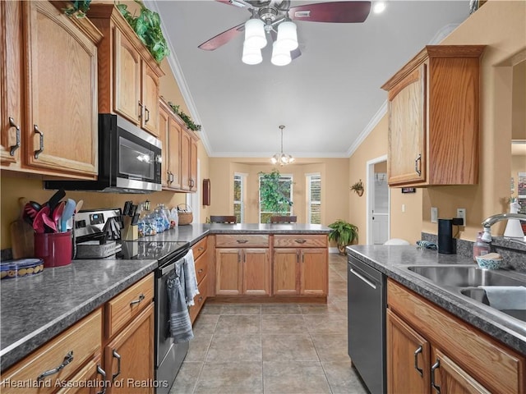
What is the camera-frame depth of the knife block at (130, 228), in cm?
227.3
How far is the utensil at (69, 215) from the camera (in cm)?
139.3
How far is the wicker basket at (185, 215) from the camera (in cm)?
372.7
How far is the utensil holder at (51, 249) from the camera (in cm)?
132.9
